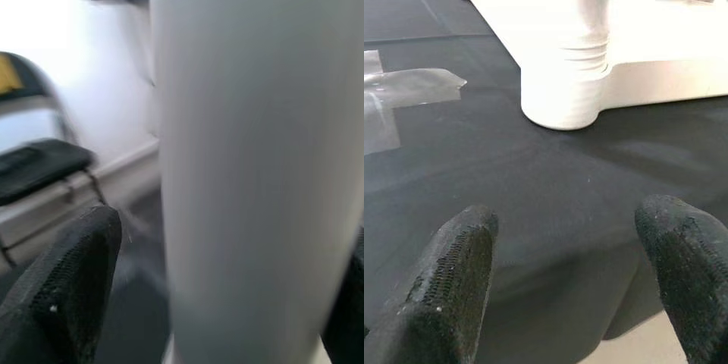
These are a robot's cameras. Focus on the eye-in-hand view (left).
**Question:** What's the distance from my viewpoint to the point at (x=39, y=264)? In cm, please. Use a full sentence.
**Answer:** The distance from the camera to the point at (x=39, y=264) is 6.7 centimetres.

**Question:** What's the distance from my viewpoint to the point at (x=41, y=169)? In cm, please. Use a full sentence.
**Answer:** The distance from the camera to the point at (x=41, y=169) is 90.4 centimetres.

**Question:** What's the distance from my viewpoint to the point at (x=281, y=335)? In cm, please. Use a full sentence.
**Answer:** The distance from the camera to the point at (x=281, y=335) is 6.6 centimetres.

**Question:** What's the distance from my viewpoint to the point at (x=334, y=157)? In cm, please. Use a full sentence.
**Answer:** The distance from the camera to the point at (x=334, y=157) is 5.0 centimetres.

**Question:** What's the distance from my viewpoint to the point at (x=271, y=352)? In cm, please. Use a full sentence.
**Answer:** The distance from the camera to the point at (x=271, y=352) is 6.8 centimetres.

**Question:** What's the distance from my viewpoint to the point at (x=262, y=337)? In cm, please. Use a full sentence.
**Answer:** The distance from the camera to the point at (x=262, y=337) is 6.5 centimetres.

